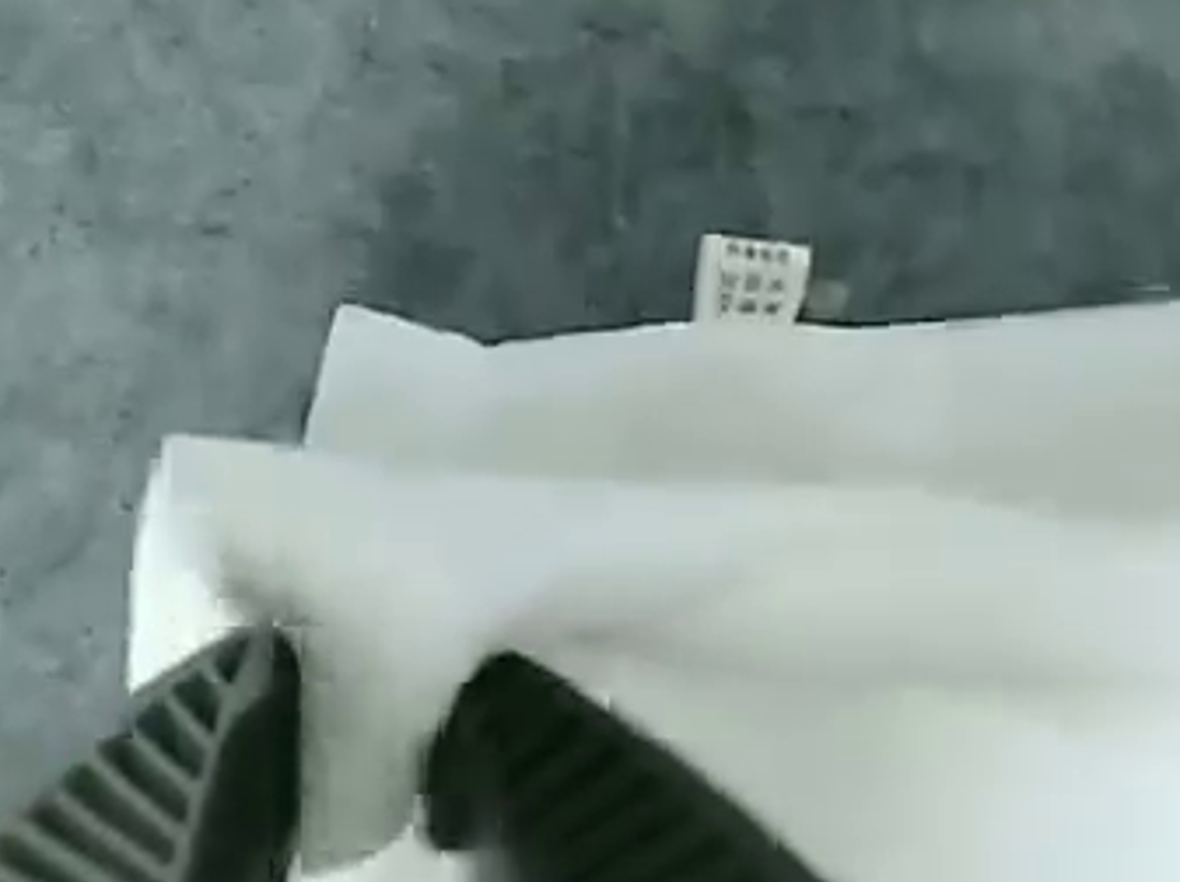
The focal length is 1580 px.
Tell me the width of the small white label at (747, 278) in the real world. 11 millimetres
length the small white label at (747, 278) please 16 millimetres
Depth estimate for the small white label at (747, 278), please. 215 millimetres
